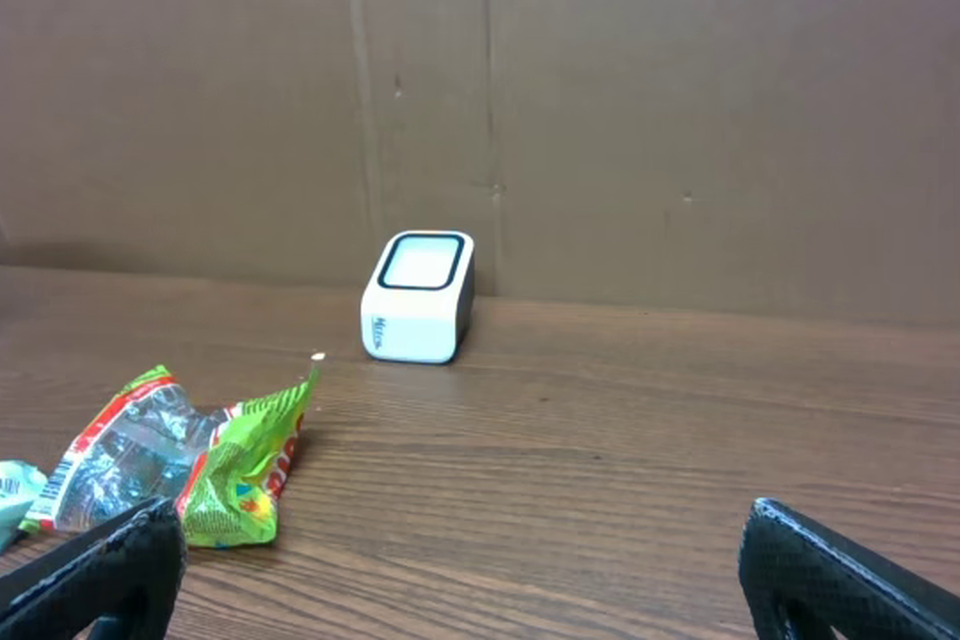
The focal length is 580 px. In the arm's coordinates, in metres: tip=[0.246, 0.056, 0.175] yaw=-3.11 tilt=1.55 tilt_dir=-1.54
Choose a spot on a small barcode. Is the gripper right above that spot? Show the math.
Small barcode: pixel (8, 486)
Going straight down, the gripper lands: below the picture
Offset right in the picture: about -0.283 m
Offset up in the picture: about 0.195 m
Picture right, in the arm's axes = (cos(yaw), sin(yaw)) = (cos(-3.11), sin(-3.11)) = (-1.000, -0.032)
Picture up, in the arm's axes = (-sin(yaw), cos(yaw)) = (0.032, -1.000)
Move = offset right * picture right + offset up * picture up = -0.283 * (-1.000, -0.032) + 0.195 * (0.032, -1.000) = (0.289, -0.186) m
Target = tip + move = (0.246, 0.056) + (0.289, -0.186) = (0.535, -0.130) m
Distance to move = sqrt(0.289^2 + (-0.186)^2) = 0.344 m
Lined up (within 0.02 m)? 0.344 >= 0.02, so no
